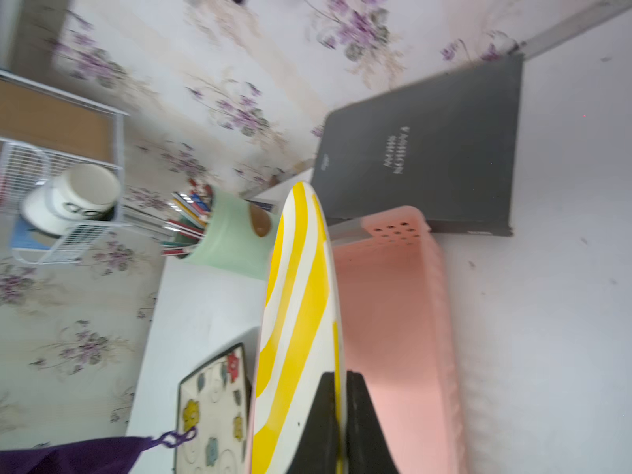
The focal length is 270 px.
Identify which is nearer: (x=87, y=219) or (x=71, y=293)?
(x=87, y=219)

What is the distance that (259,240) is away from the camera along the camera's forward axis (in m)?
0.392

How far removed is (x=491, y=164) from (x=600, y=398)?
194mm

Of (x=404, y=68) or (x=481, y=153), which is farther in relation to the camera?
(x=404, y=68)

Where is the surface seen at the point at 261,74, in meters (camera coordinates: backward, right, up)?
(-0.402, -0.079, 0.226)

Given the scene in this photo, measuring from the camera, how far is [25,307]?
0.634m

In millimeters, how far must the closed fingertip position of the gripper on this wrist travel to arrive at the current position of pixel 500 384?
218

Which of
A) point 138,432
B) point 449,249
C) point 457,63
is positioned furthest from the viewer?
point 138,432

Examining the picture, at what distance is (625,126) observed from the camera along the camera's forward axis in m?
0.215

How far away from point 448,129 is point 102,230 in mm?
528

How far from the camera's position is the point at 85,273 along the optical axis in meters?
0.717

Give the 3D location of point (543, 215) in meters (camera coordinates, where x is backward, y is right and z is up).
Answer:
(-0.238, 0.219, 0.020)

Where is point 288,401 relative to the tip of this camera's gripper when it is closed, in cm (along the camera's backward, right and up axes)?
(-4.9, -2.2, -3.2)

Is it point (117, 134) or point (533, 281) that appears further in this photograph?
point (117, 134)

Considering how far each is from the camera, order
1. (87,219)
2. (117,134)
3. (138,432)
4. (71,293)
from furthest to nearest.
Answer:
(71,293)
(138,432)
(117,134)
(87,219)

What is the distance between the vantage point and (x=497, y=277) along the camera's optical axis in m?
0.250

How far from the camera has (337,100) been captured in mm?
427

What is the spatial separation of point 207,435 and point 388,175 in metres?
0.479

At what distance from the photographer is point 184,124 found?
0.502m

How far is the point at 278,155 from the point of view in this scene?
0.547 metres

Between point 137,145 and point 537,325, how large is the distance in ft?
2.267

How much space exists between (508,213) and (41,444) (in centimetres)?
94.3

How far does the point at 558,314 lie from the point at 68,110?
2.110 feet

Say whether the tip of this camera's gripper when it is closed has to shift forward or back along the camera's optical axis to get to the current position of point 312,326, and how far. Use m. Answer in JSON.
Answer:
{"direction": "forward", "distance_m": 0.036}

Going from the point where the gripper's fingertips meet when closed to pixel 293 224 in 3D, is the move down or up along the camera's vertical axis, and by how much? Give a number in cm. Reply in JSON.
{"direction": "up", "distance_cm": 5.9}

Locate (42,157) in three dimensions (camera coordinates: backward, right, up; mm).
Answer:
(-390, -367, 101)

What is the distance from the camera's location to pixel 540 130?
259 mm
